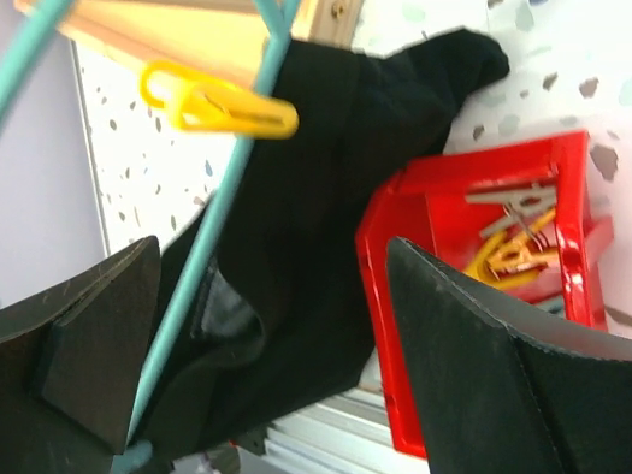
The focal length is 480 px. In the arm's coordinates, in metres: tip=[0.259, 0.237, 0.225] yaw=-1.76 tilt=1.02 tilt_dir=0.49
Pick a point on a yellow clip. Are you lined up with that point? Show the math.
Yellow clip: pixel (210, 104)
Where the gripper would land if lowered straight down: (507, 188)
Gap right in the image ≈ -0.017 m
Gap up in the image ≈ 0.046 m
Image right, in the arm's axes = (cos(yaw), sin(yaw)) = (cos(-1.76), sin(-1.76)) = (-0.188, -0.982)
Image up, in the arm's axes = (-sin(yaw), cos(yaw)) = (0.982, -0.188)
Move = gap right * image right + gap up * image up = -0.017 * (-0.188, -0.982) + 0.046 * (0.982, -0.188) = (0.048, 0.008) m
Target = tip + move = (0.259, 0.237) + (0.048, 0.008) = (0.307, 0.245) m
Distance to move = sqrt(0.048^2 + 0.008^2) = 0.049 m
Lined up (within 0.02 m)? 0.049 >= 0.02, so no
